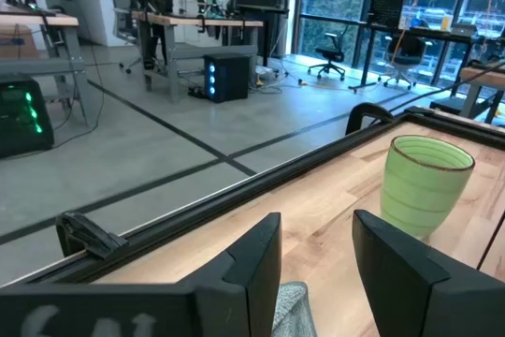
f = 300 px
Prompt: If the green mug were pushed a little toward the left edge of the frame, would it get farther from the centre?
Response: No

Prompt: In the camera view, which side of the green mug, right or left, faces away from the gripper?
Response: Right

